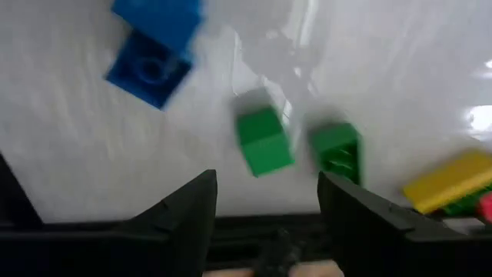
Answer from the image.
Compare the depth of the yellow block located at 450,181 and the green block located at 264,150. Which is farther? The yellow block
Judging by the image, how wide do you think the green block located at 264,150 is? Around 2.8 cm
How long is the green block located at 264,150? Around 4.4 cm
